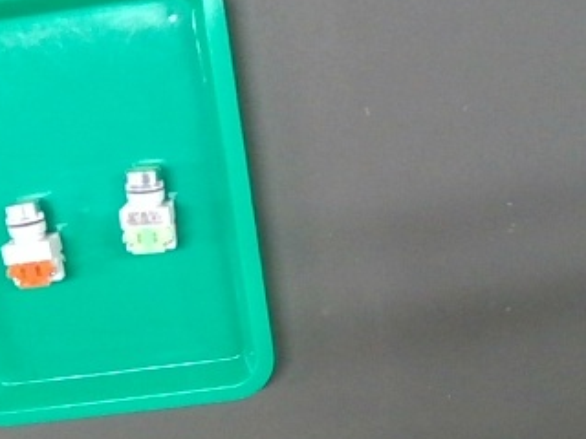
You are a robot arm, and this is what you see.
Taking depth into account, what's the distance between the point at <314, 191> and the point at <39, 13>? (in centimeters)
=> approx. 23.5 centimeters
Would you say the point at <352, 269> lies more than 40 centimeters from where the camera is?
=> yes
does the tray at pixel <85, 105> sit further than 30 centimeters away from the lens
=> yes
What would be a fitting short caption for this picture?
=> Two small components in a tray
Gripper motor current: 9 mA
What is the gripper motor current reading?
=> 9 mA
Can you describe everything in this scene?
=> A green tray with a raised rim sits on a dark grey surface, partly cut off by the left edge of the photo. Two small white parts with silvery round tops lie in it, one with an orange section and the other with a pale green section. The right side of the surface is mostly bare.
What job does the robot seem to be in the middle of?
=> Probably picking or placing small parts
